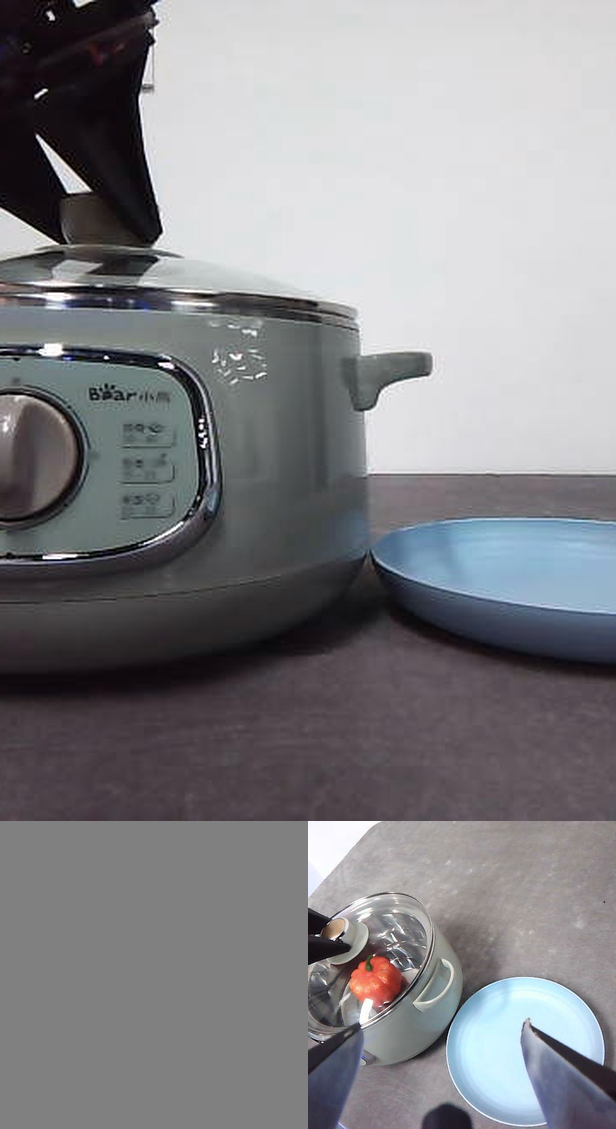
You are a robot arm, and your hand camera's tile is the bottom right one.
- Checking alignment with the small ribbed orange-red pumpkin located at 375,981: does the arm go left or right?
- Confirmed: left.
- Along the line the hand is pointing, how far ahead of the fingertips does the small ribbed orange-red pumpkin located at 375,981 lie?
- I'd say 11.0in.
